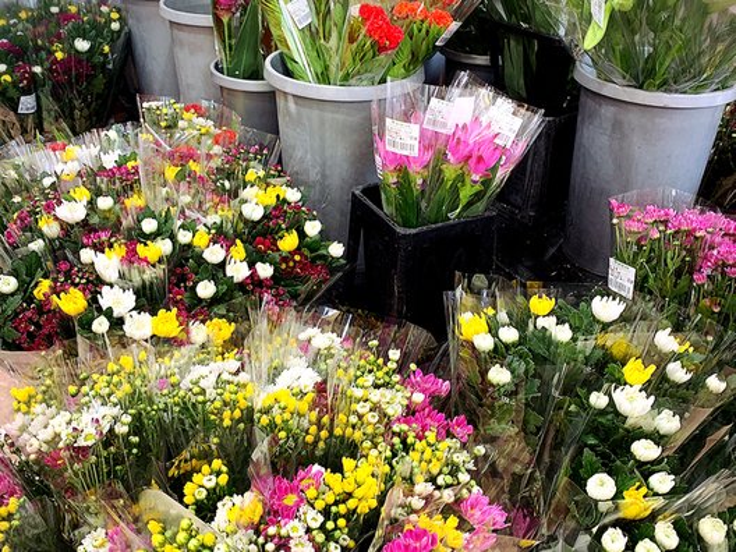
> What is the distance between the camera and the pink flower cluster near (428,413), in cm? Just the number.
147.7
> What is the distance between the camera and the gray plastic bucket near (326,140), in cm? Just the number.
207.7
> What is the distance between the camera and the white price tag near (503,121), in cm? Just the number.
185.0
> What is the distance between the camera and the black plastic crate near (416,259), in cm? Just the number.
186.9
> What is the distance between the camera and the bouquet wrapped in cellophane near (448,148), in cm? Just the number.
183.7
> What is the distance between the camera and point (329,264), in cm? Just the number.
189.3
